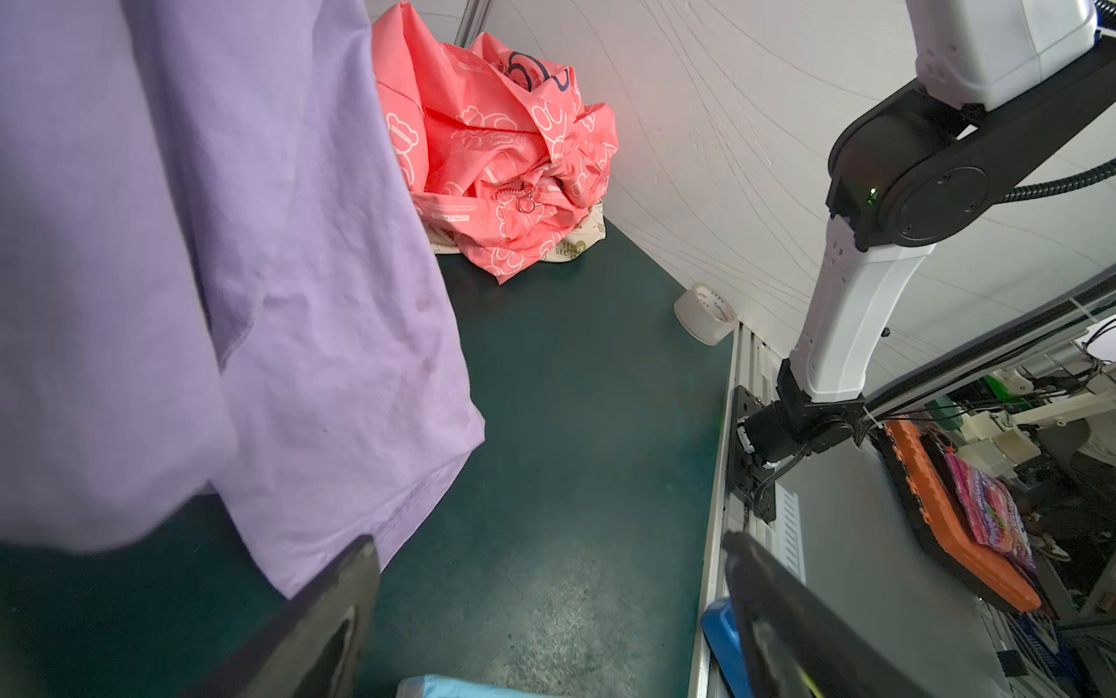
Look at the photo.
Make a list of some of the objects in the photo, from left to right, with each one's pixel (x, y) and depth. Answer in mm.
1. pink printed fabric: [499, 149], 413 mm
2. beige patterned cloth: [590, 230], 577 mm
3. tape roll: [705, 314], 644 mm
4. blue plastic object: [718, 622], 336 mm
5. orange tray: [948, 538], 624 mm

